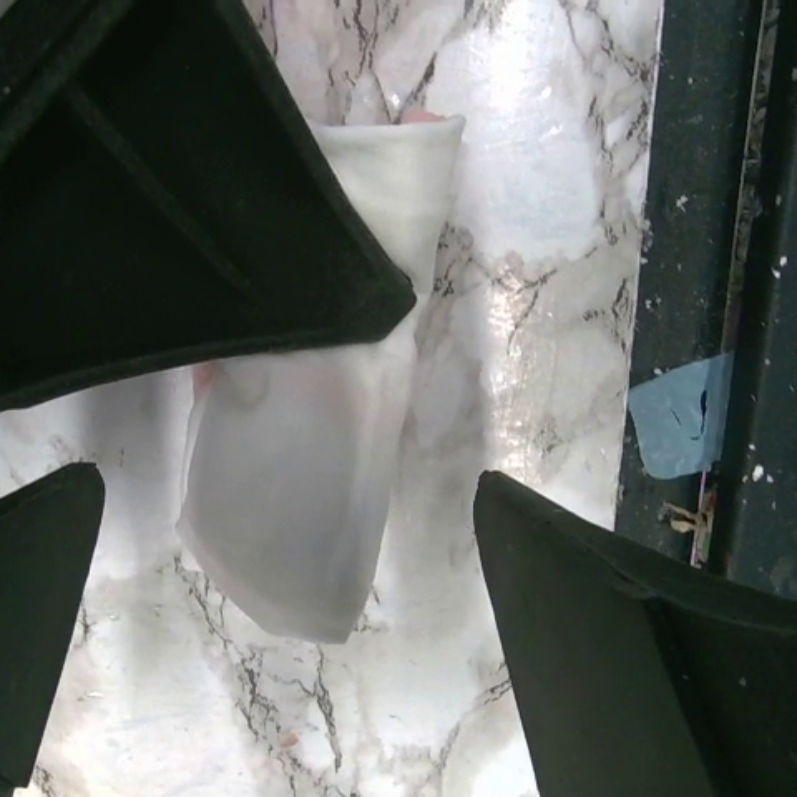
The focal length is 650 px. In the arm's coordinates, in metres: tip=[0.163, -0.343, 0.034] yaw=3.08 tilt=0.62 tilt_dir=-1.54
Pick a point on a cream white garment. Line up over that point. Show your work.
Cream white garment: at (293, 432)
Where the gripper would land: (278, 488)
Error right in the picture: about 0.005 m
Error up in the picture: about 0.016 m
Picture right, in the arm's axes = (cos(yaw), sin(yaw)) = (cos(3.08), sin(3.08)) = (-0.998, 0.062)
Picture up, in the arm's axes = (-sin(yaw), cos(yaw)) = (-0.062, -0.998)
Move = error right * picture right + error up * picture up = 0.005 * (-0.998, 0.062) + 0.016 * (-0.062, -0.998) = (-0.006, -0.016) m
Target = tip + move = (0.163, -0.343) + (-0.006, -0.016) = (0.157, -0.359) m
Distance to move = sqrt((-0.006)^2 + (-0.016)^2) = 0.017 m
Lined up before the move (within 0.02 m)? 0.017 < 0.02, so yes
